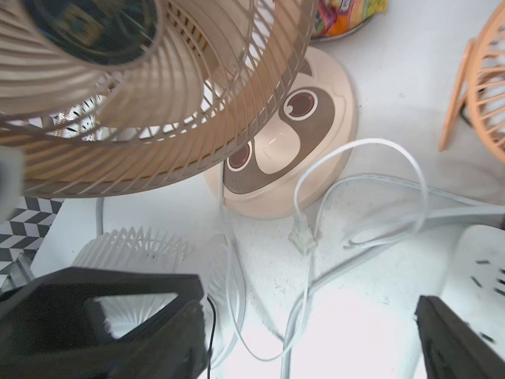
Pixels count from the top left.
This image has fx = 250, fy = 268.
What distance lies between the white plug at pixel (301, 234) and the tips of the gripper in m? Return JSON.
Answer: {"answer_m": 0.171}
